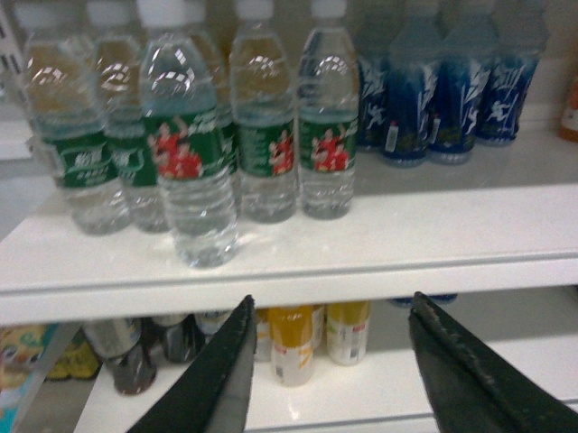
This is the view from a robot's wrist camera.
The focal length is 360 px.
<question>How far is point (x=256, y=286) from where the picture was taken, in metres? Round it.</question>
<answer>approx. 0.35 metres</answer>
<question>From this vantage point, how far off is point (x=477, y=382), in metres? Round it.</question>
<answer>approx. 0.07 metres</answer>
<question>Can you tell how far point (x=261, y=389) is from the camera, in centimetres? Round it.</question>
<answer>approx. 57 centimetres</answer>
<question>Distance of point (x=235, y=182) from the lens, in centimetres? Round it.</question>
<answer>approx. 40 centimetres</answer>
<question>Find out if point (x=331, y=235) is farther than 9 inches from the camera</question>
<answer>yes</answer>
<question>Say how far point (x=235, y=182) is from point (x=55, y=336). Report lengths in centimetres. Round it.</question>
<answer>approx. 45 centimetres</answer>
